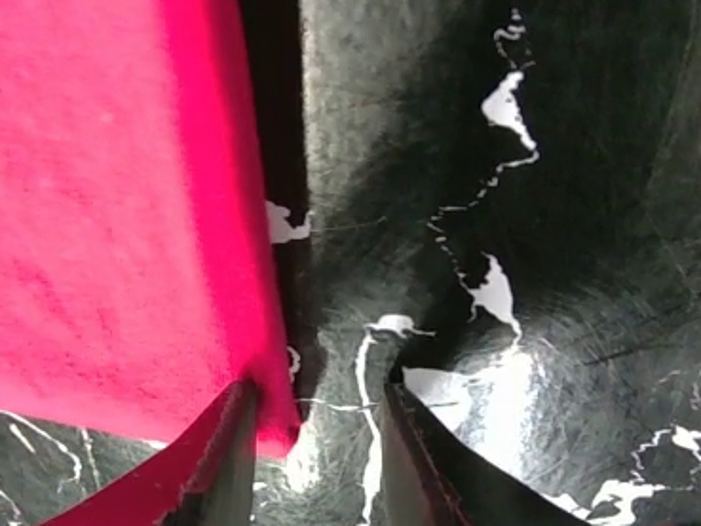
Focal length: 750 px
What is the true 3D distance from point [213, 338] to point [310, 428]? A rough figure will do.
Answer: Around 34 mm
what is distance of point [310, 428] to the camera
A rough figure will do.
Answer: Around 163 mm
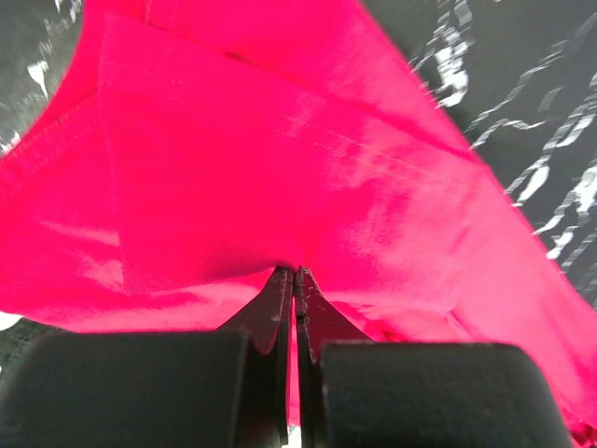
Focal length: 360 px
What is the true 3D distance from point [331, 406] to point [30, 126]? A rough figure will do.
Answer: Around 174 mm
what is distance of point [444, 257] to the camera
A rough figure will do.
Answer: Around 230 mm
